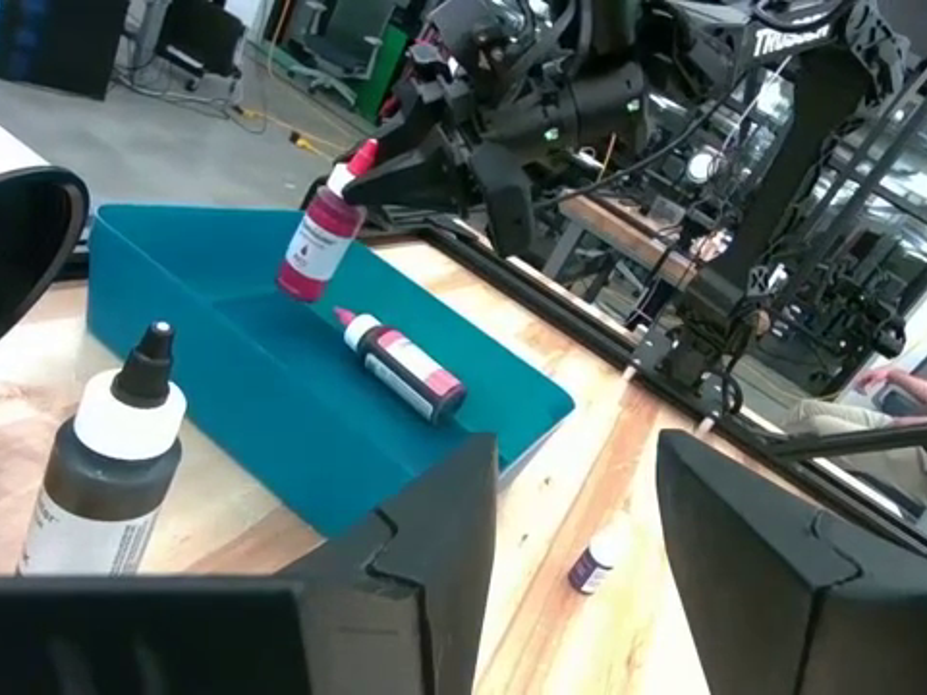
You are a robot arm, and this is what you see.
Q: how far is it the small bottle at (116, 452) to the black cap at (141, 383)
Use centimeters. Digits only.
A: 2.2
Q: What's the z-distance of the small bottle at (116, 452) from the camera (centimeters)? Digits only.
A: 17.9
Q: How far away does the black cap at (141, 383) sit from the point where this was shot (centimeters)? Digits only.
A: 17.7
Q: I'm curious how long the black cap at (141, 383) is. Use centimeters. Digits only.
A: 2.2
